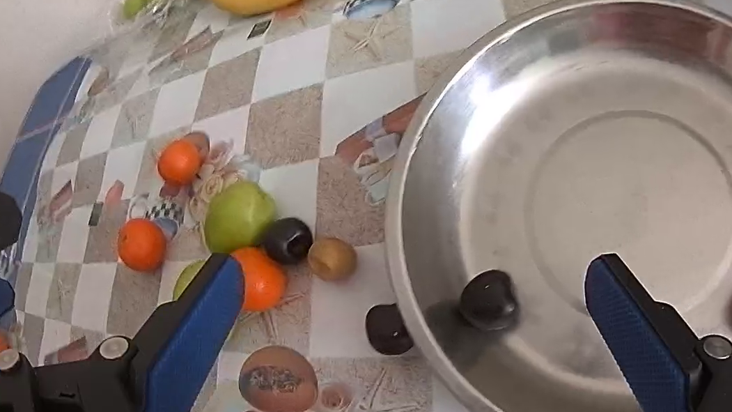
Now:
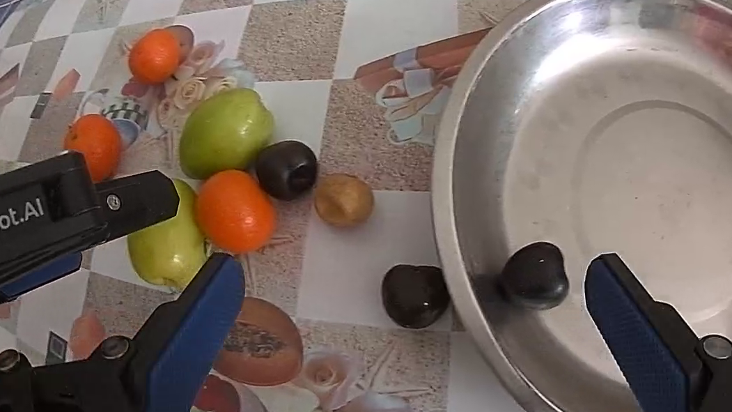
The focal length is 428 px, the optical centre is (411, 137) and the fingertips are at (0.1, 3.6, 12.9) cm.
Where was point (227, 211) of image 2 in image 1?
[246, 279]
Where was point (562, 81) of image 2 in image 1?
[510, 116]
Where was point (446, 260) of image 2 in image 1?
[400, 297]
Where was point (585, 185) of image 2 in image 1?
[538, 209]
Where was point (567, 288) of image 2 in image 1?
[519, 307]
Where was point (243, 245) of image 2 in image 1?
[262, 305]
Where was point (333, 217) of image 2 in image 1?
[323, 273]
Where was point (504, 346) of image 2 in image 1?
[455, 364]
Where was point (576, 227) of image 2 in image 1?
[532, 250]
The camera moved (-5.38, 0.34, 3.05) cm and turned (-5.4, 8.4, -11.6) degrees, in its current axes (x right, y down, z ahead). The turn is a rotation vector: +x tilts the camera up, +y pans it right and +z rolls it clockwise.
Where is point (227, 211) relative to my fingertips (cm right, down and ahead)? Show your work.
Same point in image 1: (246, 279)
Lens distortion: too large to triangulate
Depth by eye: about 16.3 cm
Right of the camera: about -7.6 cm
Down from the camera: about 3.0 cm
From the fingertips = (right, down, depth) - fingertips = (-7.6, 3.0, 16.3) - (0.1, 3.6, 12.9) = (-7.7, -0.6, 3.4) cm
Would the fingertips close on that exact spot? no
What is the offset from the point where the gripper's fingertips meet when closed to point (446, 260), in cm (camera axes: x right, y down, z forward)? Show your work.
Same point in image 1: (400, 297)
Lens distortion: small
Corrected for the turn = (400, 297) rotated by (5.4, -8.4, 11.6) degrees = (310, 244)
Parallax in x = 310 - 446 = -136 px
Pixels from centre = 310 - 411 = -101 px
Depth = (focal length * move right - pixels from centre * move ahead) / parallax = (428 * (-5.38) - (-101) * 3.05) / (-136) = (-2302.64 - (-308.05)) / (-136) = -1994.59 / (-136) = 14.7 cm
Right of the camera = (x - centre x) * depth / focal length = (446 - 411) * 14.7 / 428 = 1.2 cm
Down from the camera = (y - centre y) * depth / focal length = (260 - 137) * 14.7 / 428 = 4.2 cm
From the fingertips = (right, down, depth) - fingertips = (1.2, 4.2, 14.7) - (0.1, 3.6, 12.9) = (1.1, 0.6, 1.8) cm
Would the fingertips close on that exact spot? maybe
